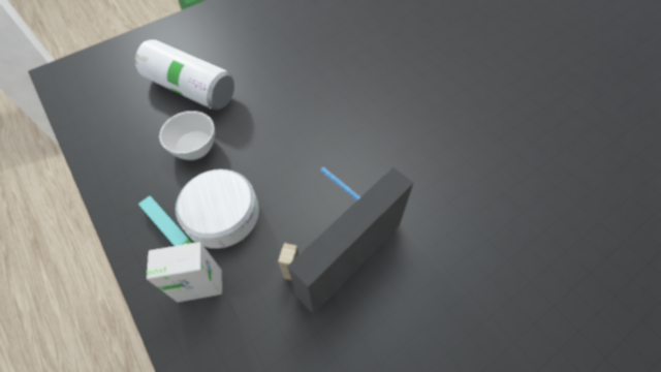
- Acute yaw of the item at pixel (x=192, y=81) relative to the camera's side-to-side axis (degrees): 30
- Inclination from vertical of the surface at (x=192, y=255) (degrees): 90
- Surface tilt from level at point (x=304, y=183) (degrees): 0
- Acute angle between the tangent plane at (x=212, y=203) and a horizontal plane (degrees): 0
